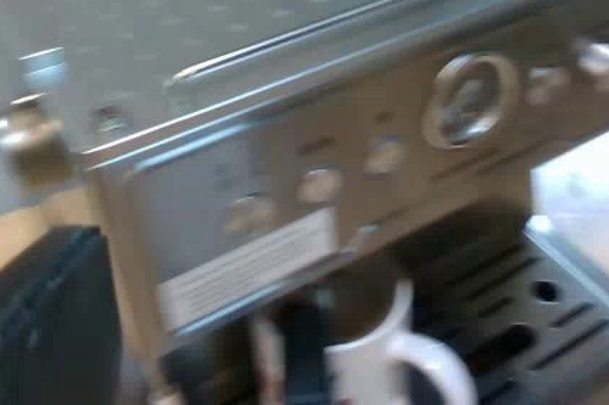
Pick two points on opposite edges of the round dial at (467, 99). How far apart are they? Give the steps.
Physical size ≈ 4.6 cm
Endpoints: (428, 139), (507, 60)
Size in pixels = √((507 - 428)² + (139 - 60)²) = 112 px
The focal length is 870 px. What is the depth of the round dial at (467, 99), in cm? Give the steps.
Depth = focal length · physical size / size in pixels = 870 · 4.6 / 112 = 35.7 cm
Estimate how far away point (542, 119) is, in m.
0.384
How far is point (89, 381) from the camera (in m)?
0.107
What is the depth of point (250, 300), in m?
0.332
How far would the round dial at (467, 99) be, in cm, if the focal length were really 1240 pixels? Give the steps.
Depth = focal length · physical size / size in pixels = 1240 · 4.6 / 112 = 50.9 cm
